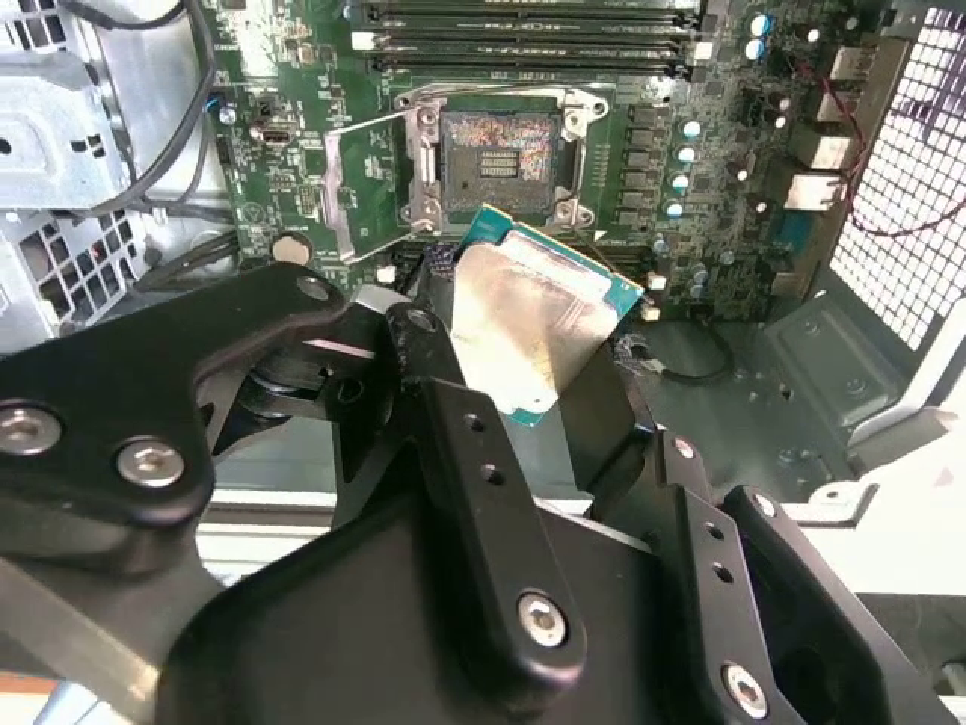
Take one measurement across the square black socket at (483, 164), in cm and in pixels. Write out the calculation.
Actual size ≈ 6.1 cm
Endpoints: (439, 164), (560, 164)
Size in pixels = 560 - 439 = 121 px
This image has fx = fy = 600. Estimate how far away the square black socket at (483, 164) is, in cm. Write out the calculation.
Depth = focal length * actual size / size in pixels = 600 * 6.1 / 121 = 30.2 cm
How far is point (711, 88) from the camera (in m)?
0.28
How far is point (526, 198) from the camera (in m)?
0.31
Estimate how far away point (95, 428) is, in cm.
6.1
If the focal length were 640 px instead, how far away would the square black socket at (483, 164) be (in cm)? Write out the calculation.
Depth = focal length * actual size / size in pixels = 640 * 6.1 / 121 = 32.3 cm
